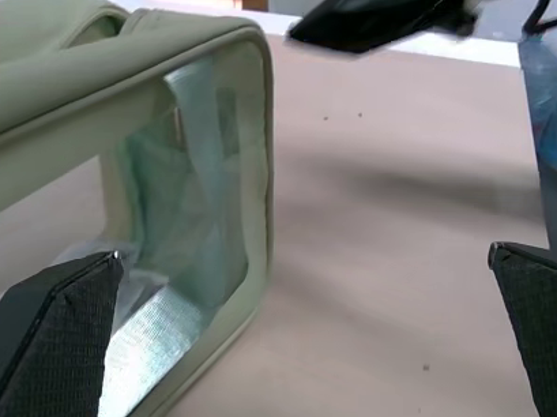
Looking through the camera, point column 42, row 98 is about 13.9 centimeters away.
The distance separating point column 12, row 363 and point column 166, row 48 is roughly 13.6 centimeters.
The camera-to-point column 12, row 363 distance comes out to 6.1 centimeters.
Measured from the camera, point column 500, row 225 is 35.0 centimeters away.
